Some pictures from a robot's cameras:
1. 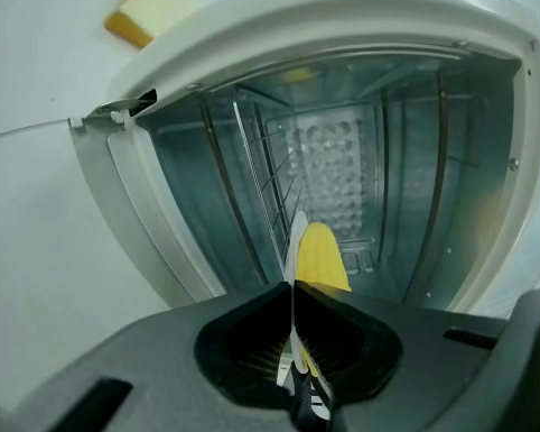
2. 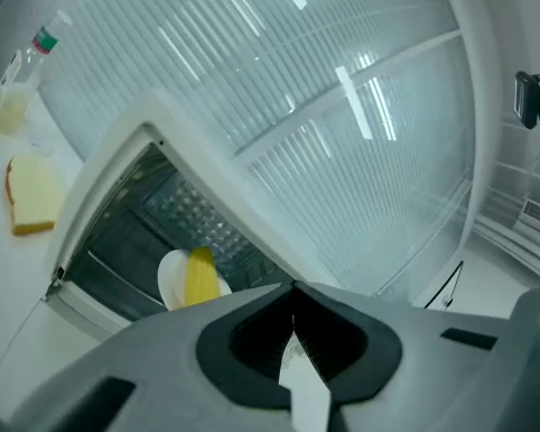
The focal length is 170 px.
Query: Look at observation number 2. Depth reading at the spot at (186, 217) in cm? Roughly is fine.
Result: approximately 36 cm
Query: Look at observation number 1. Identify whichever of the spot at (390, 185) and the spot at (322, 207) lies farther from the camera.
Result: the spot at (322, 207)
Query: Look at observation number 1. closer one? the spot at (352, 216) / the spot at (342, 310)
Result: the spot at (342, 310)
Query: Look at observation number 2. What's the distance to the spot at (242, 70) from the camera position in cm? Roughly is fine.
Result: approximately 26 cm
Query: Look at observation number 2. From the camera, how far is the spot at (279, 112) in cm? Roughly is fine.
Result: approximately 32 cm
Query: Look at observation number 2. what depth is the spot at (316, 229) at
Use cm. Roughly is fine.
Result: approximately 50 cm
